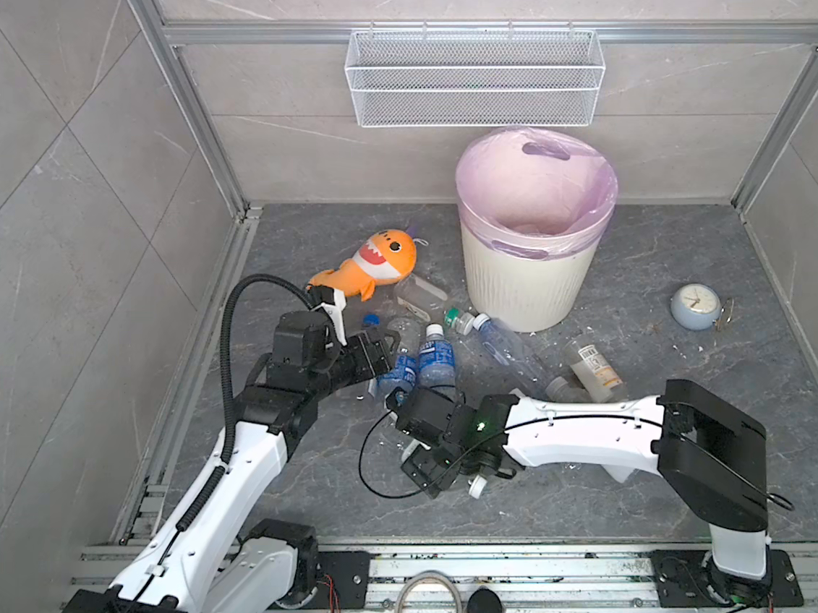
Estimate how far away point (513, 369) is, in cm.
94.4
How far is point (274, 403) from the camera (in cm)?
58.3
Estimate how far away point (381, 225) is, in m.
1.20
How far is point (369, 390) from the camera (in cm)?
87.9
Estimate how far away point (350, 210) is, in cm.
122.4
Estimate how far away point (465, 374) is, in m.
0.96
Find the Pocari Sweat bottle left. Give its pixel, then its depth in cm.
(403, 375), 89.2 cm
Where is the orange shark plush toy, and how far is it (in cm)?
(385, 256), 101.7 cm
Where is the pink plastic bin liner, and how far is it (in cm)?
(539, 194), 101.7 cm
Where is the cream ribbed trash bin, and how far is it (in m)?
(507, 290), 0.904 m
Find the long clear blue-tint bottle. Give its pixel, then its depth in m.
(502, 341), 0.945 m
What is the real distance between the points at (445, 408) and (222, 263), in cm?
76.4
